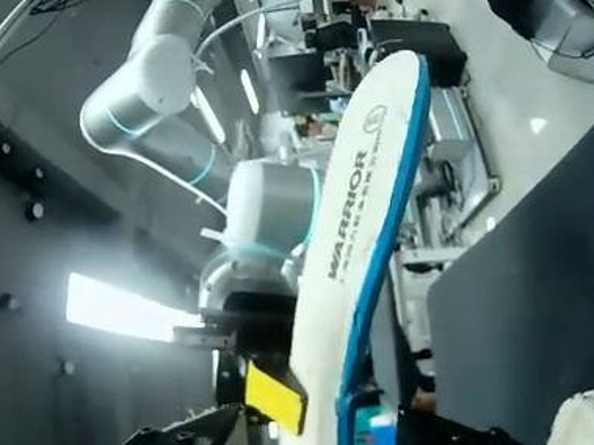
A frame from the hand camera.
depth reading for the surface at (44, 273) - 1.98 m.
the surface at (237, 88) distance from viewpoint - 5.44 m.
d(the surface at (281, 237), the surface at (237, 88)) - 5.72 m.
